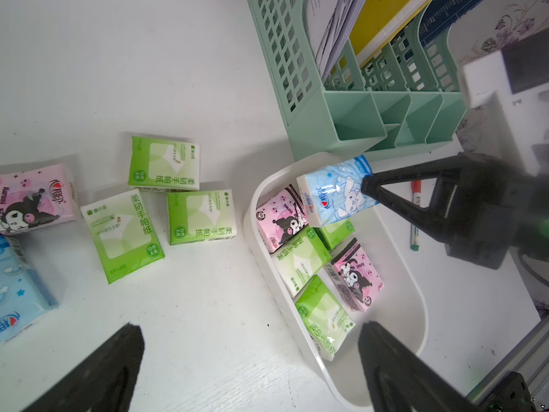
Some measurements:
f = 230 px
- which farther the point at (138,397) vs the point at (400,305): the point at (400,305)
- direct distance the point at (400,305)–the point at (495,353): 27.4 cm
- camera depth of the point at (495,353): 44.1 cm
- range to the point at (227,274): 27.3 cm
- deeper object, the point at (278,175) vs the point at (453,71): the point at (453,71)
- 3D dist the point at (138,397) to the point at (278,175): 25.1 cm
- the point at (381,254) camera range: 32.0 cm
